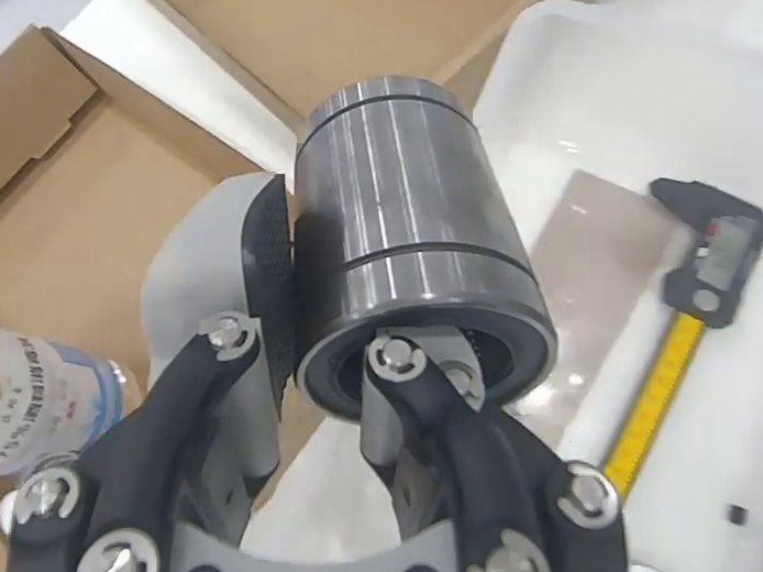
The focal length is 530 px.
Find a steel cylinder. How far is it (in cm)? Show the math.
Position in the image: (405, 199)
Endpoints: (293, 256), (518, 233)
Size in the image = √((518 − 293)² + (256 − 233)²) = 226 px
Real size ≈ 4.8 cm
Distance from the camera = focal length × real size / size in the image = 530 × 4.8 / 226 = 11.3 cm
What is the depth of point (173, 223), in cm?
35.9
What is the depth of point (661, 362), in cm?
25.9
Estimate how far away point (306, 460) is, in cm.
28.4
